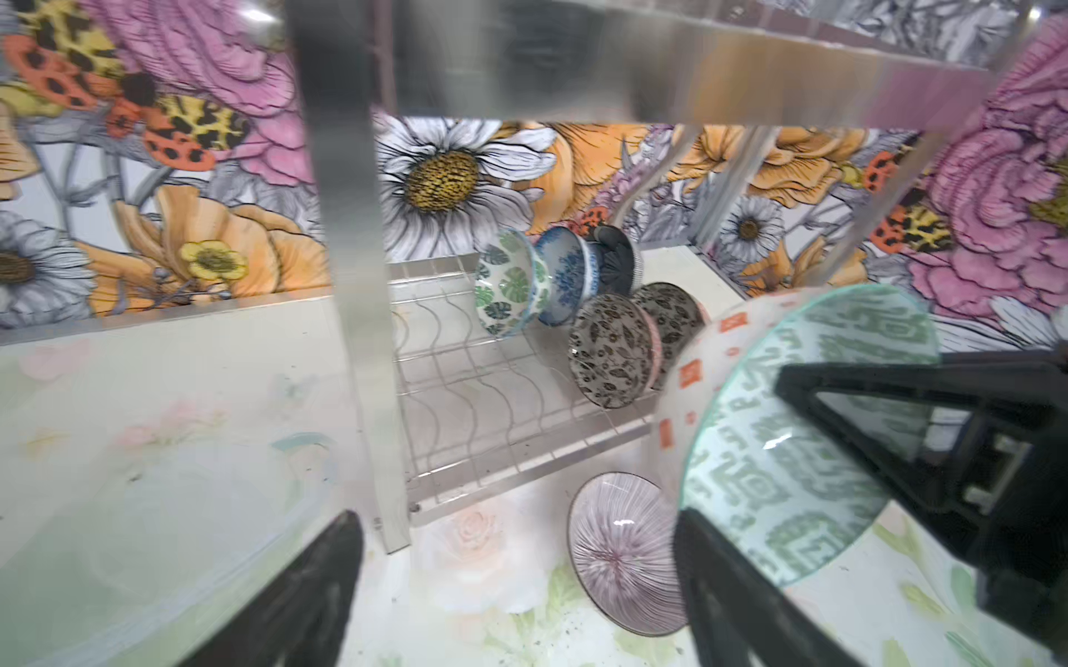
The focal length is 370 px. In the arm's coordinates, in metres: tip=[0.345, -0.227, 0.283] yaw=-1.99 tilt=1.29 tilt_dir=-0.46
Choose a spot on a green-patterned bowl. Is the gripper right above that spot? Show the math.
Green-patterned bowl: pixel (509, 274)
Spot straight below the gripper: below the image
Error right in the image ≈ 0.024 m
Error up in the image ≈ 0.370 m
Image right, in the arm's axes = (cos(yaw), sin(yaw)) = (cos(-1.99), sin(-1.99)) = (-0.407, -0.913)
Image up, in the arm's axes = (-sin(yaw), cos(yaw)) = (0.913, -0.407)
Move = error right × image right + error up × image up = 0.024 × (-0.407, -0.913) + 0.370 × (0.913, -0.407) = (0.328, -0.173) m
Goal = tip + move = (0.345, -0.227) + (0.328, -0.173) = (0.673, -0.400) m
Length of the move = √(0.328² + (-0.173)²) = 0.371 m
Lined up (within 0.02 m)? 0.371 ≥ 0.02, so no
